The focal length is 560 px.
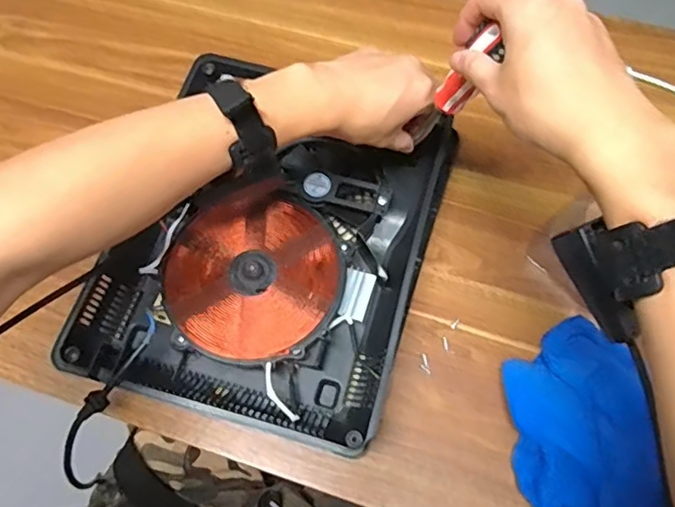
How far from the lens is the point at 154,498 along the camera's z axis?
1.940ft

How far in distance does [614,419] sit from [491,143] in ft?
0.981

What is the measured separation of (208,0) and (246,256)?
0.389 meters

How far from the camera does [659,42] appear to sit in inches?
25.77

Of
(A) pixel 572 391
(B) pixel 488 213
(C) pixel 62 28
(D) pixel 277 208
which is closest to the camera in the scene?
(A) pixel 572 391

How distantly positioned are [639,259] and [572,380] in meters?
0.227

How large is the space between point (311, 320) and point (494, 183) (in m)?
0.257

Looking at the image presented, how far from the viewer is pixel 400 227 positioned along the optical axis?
21.10 inches

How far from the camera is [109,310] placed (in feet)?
1.699

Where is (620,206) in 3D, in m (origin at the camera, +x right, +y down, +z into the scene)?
(0.137, -0.023, 0.270)

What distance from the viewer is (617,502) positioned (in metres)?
0.424

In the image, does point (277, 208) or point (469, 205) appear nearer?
point (277, 208)

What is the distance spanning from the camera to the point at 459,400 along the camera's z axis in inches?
19.38

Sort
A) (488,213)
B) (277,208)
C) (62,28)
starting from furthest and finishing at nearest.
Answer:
1. (62,28)
2. (488,213)
3. (277,208)

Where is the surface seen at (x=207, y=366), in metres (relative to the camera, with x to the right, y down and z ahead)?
(-0.115, 0.100, 0.496)

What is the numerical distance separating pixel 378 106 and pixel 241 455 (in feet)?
1.043

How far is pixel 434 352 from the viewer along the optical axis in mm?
512

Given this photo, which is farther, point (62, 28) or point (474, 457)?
point (62, 28)

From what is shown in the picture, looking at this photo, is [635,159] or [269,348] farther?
[269,348]

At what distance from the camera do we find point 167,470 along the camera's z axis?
603 millimetres

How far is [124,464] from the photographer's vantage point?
0.634 meters

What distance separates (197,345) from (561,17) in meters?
0.358

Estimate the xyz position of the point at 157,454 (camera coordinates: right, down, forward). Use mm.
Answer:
(-199, 222, 619)
